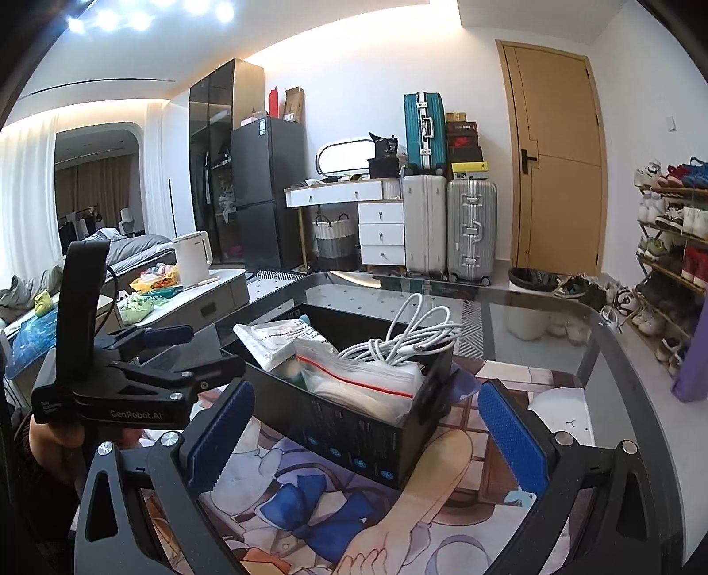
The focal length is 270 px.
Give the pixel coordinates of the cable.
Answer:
(412,336)

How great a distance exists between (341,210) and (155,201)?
253.5 cm

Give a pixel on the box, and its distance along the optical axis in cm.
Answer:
(354,425), 15.3 cm

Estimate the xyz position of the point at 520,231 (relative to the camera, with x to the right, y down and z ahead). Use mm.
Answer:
(1323, -645, 2011)

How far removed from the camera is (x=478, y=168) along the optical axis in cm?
161.9

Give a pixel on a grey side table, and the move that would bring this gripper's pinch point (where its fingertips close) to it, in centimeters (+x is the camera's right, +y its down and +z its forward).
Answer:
(208, 301), offset (-62.4, -5.4, 80.8)

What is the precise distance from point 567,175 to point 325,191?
208.3 cm

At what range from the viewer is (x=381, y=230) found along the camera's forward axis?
6.438 ft

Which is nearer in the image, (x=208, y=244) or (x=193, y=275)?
(x=193, y=275)

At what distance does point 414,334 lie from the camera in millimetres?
217

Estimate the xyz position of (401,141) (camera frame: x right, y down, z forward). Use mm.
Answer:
(268, -1287, 1831)

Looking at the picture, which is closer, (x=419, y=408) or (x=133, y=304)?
(x=419, y=408)

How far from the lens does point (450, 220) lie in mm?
1751

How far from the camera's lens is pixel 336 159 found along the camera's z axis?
2206mm

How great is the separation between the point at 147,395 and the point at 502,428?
17.2cm

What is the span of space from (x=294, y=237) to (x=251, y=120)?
49.57 inches

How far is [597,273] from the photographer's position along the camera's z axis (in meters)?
1.835

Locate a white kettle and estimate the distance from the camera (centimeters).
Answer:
[193, 257], 97.9 centimeters

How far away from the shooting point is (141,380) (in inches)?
4.75

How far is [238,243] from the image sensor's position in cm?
251.6

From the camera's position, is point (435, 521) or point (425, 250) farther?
point (425, 250)
